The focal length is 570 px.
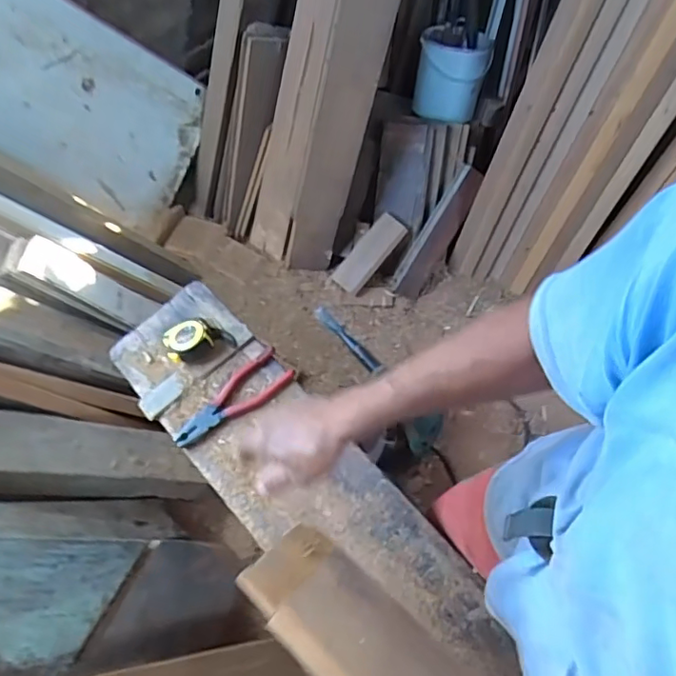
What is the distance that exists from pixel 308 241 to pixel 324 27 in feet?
1.614

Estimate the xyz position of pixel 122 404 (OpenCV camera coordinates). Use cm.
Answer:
(-43.1, 13.3, 115.4)

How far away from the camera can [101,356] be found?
115.5 centimetres

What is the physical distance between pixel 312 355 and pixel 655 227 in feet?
3.874

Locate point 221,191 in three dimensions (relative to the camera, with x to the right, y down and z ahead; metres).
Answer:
(-0.305, -0.383, 1.508)

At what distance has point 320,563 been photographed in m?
0.598

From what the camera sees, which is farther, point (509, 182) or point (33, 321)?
point (509, 182)

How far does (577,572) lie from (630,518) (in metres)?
0.089

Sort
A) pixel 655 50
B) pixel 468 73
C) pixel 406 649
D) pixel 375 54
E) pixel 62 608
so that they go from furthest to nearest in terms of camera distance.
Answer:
1. pixel 468 73
2. pixel 375 54
3. pixel 655 50
4. pixel 62 608
5. pixel 406 649

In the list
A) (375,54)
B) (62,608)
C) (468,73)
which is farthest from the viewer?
(468,73)

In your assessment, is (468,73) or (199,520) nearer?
(199,520)

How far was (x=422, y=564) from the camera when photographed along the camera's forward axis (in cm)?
72.9

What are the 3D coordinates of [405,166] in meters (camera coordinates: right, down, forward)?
(0.169, -0.431, 1.433)

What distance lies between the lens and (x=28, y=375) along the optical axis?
3.348 feet

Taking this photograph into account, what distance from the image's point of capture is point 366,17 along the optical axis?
117.5 cm

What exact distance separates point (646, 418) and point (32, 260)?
3.560 ft

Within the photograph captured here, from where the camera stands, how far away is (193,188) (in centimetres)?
156.4

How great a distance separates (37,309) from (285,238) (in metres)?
0.612

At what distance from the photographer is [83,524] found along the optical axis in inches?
39.25

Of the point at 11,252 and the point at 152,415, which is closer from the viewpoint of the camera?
the point at 152,415

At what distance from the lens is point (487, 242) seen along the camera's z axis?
1495 millimetres

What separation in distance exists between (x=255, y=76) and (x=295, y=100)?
10.1cm

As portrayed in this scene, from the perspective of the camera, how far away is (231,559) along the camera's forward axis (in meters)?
1.170
